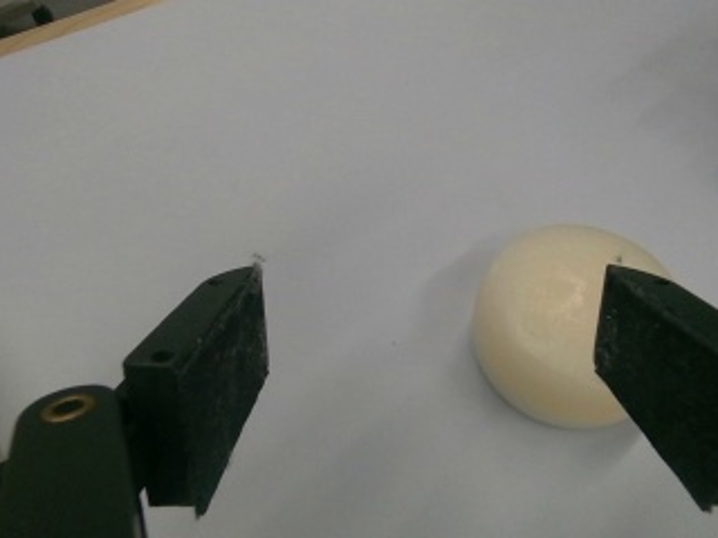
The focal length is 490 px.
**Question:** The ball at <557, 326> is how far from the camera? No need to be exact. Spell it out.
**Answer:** one hundred forty-two millimetres

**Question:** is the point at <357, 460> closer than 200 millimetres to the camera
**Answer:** yes

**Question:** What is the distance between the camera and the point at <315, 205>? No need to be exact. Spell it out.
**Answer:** two hundred twenty-five millimetres

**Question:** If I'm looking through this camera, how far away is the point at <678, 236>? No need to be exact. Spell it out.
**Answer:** two hundred three millimetres

